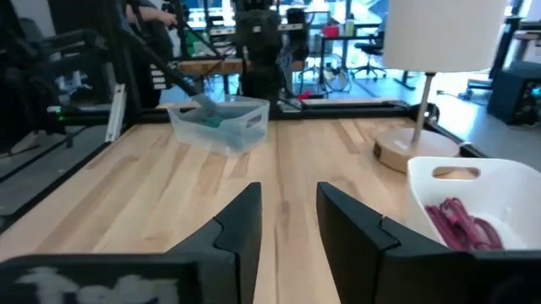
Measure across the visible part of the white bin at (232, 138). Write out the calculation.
Real span ≈ 20.6 cm
Edge pixels: (171, 122), (266, 128)
Apparent span = √((266 - 171)² + (128 - 122)²) = 95 px
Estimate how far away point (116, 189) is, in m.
0.45
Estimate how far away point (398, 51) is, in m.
0.42
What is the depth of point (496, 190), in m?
0.35
